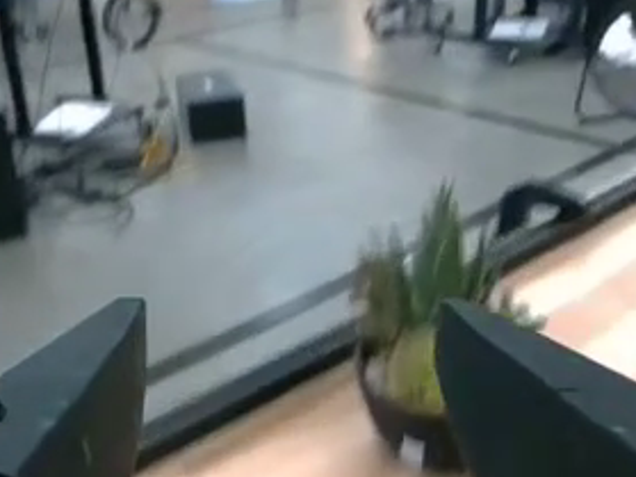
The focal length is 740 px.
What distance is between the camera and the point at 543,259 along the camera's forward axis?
654 millimetres

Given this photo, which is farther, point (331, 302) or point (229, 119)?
point (229, 119)

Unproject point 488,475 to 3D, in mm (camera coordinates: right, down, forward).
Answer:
(20, 29, 95)

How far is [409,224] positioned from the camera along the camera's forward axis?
261.9 centimetres

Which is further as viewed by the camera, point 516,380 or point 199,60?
point 199,60

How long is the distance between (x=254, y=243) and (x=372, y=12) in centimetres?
333.5

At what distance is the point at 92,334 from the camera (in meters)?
0.090

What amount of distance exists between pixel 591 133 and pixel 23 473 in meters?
3.511

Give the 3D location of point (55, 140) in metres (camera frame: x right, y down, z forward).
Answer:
(-1.150, -0.429, 3.105)

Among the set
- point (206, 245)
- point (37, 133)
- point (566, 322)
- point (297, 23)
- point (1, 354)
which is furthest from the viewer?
point (297, 23)

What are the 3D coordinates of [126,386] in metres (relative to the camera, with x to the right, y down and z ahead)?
(-0.023, 0.018, 0.089)

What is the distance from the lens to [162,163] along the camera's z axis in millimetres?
3181

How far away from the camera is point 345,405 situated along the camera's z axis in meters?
0.489

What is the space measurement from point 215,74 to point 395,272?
3429 millimetres

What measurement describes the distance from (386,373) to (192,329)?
1.694 meters

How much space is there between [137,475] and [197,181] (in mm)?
2624

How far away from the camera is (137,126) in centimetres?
348.8

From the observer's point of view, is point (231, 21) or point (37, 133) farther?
point (231, 21)

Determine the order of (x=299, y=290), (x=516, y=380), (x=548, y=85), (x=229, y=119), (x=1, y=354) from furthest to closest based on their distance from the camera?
1. (x=548, y=85)
2. (x=229, y=119)
3. (x=299, y=290)
4. (x=1, y=354)
5. (x=516, y=380)

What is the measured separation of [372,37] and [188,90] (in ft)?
6.244

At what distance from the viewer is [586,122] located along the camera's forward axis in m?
3.442

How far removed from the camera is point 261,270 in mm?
2348

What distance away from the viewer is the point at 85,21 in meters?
3.336
